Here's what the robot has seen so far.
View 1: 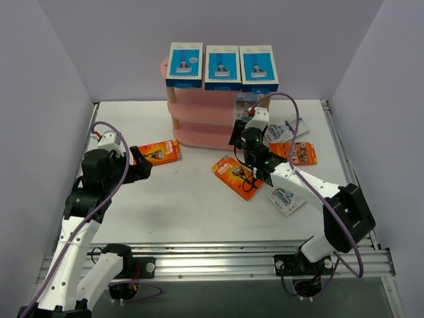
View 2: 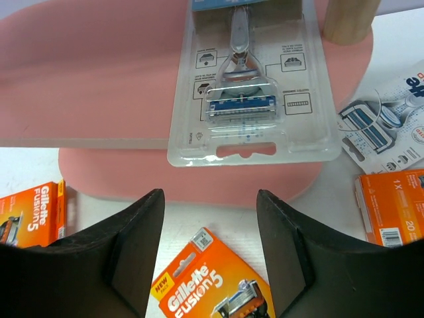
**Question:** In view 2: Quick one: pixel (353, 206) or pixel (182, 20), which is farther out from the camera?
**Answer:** pixel (353, 206)

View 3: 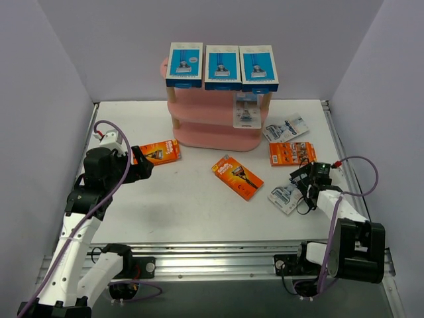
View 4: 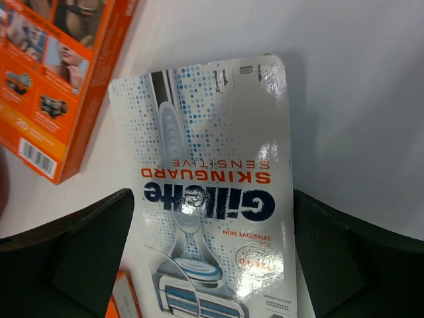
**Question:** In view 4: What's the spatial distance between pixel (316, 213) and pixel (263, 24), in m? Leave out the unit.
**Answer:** 0.093

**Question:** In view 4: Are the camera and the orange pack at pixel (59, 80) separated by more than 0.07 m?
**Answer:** yes

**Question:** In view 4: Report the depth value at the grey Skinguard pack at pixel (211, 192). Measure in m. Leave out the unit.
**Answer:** 0.142

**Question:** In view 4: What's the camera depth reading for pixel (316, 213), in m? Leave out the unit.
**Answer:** 0.106

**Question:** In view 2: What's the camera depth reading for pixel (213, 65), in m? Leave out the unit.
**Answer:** 0.188

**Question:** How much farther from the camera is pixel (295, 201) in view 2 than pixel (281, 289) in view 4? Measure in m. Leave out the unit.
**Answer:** 0.185

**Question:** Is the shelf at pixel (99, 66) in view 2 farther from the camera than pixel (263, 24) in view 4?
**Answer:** yes

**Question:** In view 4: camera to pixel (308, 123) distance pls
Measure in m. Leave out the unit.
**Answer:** 0.133

